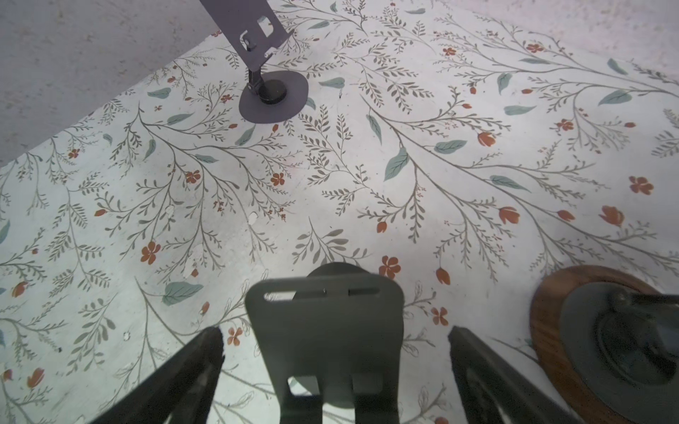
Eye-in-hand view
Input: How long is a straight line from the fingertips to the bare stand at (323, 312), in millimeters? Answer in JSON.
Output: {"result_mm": 17}
